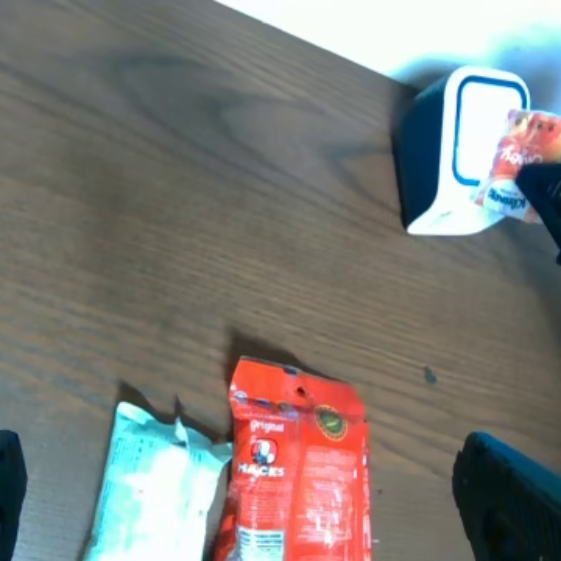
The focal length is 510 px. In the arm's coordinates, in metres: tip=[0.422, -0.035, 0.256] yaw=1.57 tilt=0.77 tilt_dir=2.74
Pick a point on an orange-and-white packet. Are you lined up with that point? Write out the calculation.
Orange-and-white packet: at (541, 139)
Spot straight below the gripper: (93, 420)
Gap right in the picture: about 0.274 m
Gap up in the picture: about 0.190 m
Picture right, in the arm's axes = (cos(yaw), sin(yaw)) = (cos(1.57), sin(1.57)) = (0.001, 1.000)
Picture up, in the arm's axes = (-sin(yaw), cos(yaw)) = (-1.000, 0.001)
Move = gap right * picture right + gap up * picture up = 0.274 * (0.001, 1.000) + 0.190 * (-1.000, 0.001) = (-0.190, 0.274) m
New position = tip + move = (0.422, -0.035) + (-0.190, 0.274) = (0.232, 0.239) m
Distance to move = sqrt((-0.190)^2 + 0.274^2) = 0.333 m
Lined up (within 0.02 m)? 0.333 >= 0.02, so no
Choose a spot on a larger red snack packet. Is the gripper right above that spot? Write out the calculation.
Larger red snack packet: at (296, 516)
Spot straight below the gripper: (93, 420)
Gap right in the picture: about 0.131 m
Gap up in the picture: about -0.061 m
Picture right, in the arm's axes = (cos(yaw), sin(yaw)) = (cos(1.57), sin(1.57)) = (0.001, 1.000)
Picture up, in the arm's axes = (-sin(yaw), cos(yaw)) = (-1.000, 0.001)
Move = gap right * picture right + gap up * picture up = 0.131 * (0.001, 1.000) + (-0.061) * (-1.000, 0.001) = (0.061, 0.131) m
New position = tip + move = (0.422, -0.035) + (0.061, 0.131) = (0.483, 0.096) m
Distance to move = sqrt(0.061^2 + 0.131^2) = 0.145 m
Lined up (within 0.02 m)? 0.145 >= 0.02, so no
